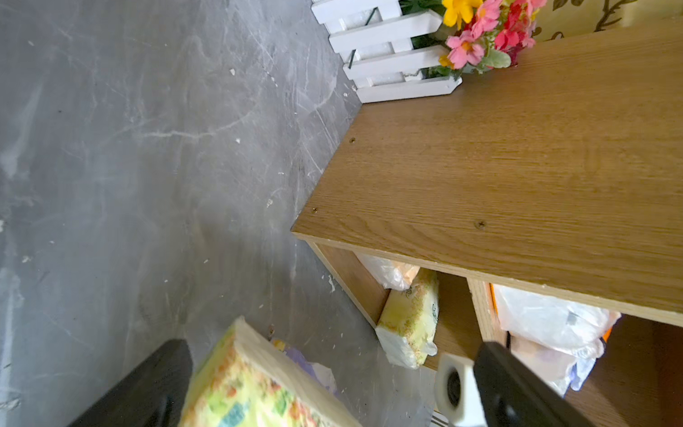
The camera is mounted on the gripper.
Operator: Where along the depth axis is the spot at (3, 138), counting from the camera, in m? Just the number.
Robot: 0.133
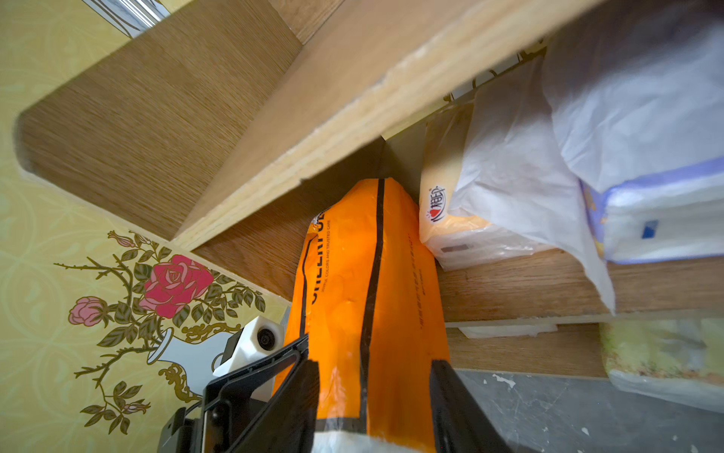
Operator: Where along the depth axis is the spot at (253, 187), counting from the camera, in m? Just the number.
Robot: 0.097
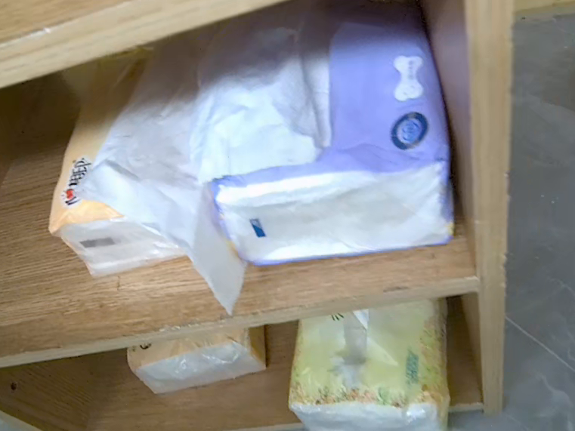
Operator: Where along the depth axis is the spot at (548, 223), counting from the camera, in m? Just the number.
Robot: 0.418
